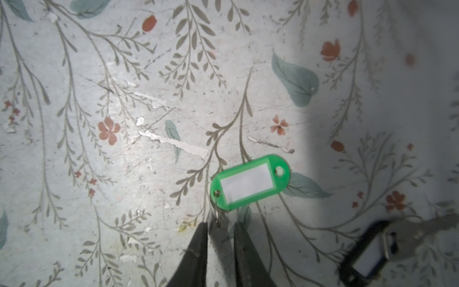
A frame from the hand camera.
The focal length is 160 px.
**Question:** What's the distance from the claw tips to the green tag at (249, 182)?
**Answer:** roughly 3.2 cm

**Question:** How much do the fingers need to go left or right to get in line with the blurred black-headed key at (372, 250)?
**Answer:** right: 9.8 cm

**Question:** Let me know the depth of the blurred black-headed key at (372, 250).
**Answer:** roughly 10.3 cm

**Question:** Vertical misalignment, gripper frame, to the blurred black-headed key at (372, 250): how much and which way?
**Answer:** down: 1.8 cm

